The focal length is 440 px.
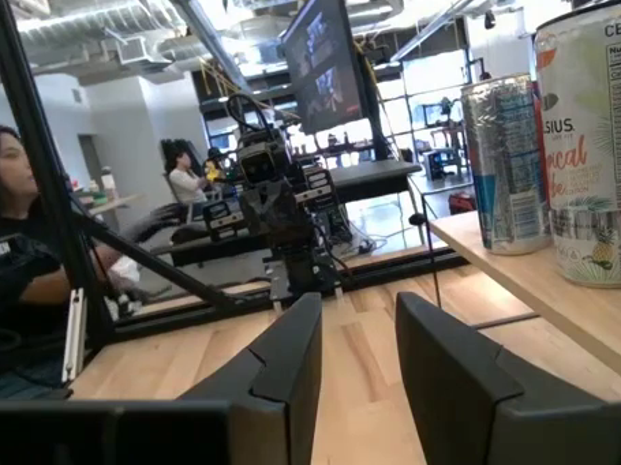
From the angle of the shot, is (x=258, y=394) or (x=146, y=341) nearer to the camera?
(x=258, y=394)

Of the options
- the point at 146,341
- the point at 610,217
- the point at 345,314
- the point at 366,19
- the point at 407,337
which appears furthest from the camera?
the point at 366,19

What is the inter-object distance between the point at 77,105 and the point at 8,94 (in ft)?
14.929

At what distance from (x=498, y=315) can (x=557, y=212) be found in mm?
337

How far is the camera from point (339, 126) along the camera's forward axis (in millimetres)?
1270

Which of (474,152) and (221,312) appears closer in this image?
(474,152)

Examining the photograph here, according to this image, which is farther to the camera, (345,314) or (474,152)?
(345,314)

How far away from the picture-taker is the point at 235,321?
75.1cm

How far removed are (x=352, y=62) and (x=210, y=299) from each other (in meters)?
0.696

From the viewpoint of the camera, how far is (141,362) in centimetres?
66.5

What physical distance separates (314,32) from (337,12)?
0.178m

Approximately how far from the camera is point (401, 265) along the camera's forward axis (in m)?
0.810

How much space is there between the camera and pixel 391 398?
44.5 centimetres

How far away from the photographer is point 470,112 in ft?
1.117

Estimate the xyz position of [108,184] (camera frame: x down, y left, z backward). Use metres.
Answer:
(-0.346, 1.467, -3.259)

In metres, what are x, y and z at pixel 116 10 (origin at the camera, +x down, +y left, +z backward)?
(-1.895, 1.649, -3.807)

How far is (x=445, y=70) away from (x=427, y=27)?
1.577 ft

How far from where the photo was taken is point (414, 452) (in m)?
0.367

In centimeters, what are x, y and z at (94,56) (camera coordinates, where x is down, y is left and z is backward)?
(-172.8, 211.4, -439.2)

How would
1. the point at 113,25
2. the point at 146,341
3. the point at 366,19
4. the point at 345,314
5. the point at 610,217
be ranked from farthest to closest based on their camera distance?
1. the point at 366,19
2. the point at 113,25
3. the point at 146,341
4. the point at 345,314
5. the point at 610,217

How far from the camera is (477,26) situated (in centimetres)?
469.0

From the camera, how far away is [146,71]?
15.146 feet

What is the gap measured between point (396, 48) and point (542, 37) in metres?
4.949
